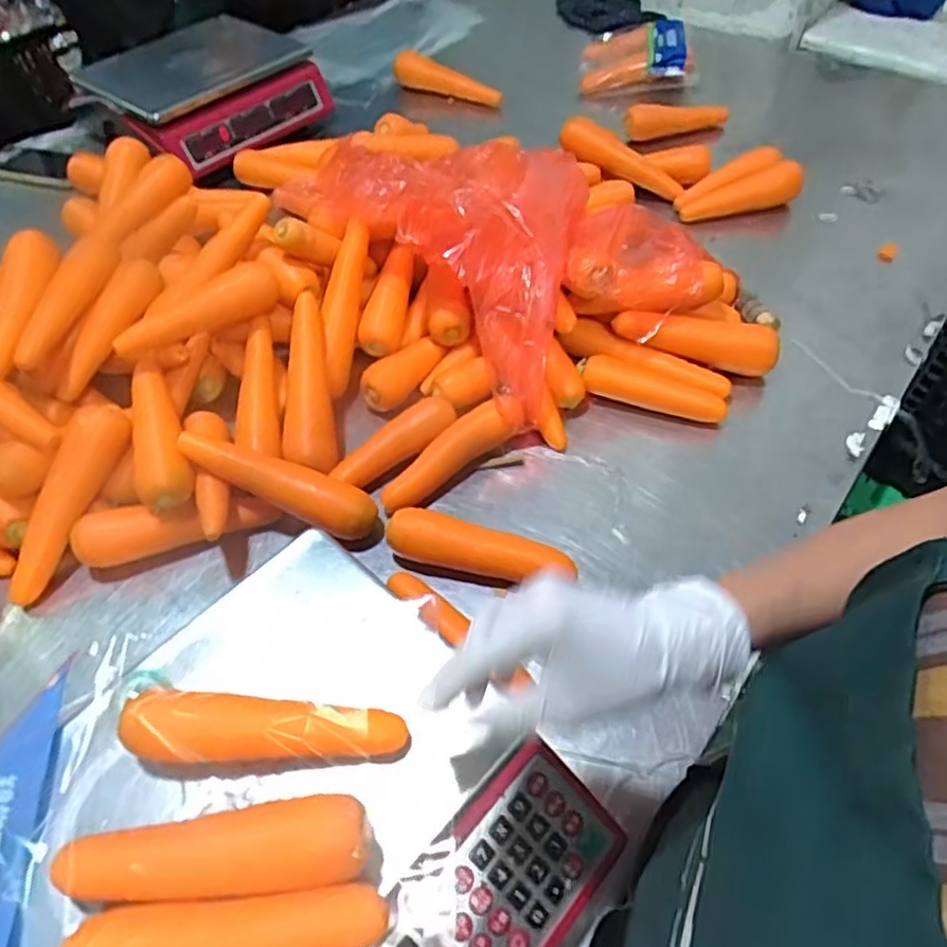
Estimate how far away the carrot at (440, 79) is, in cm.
114.2
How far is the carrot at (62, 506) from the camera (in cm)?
60.9
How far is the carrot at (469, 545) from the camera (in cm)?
61.7
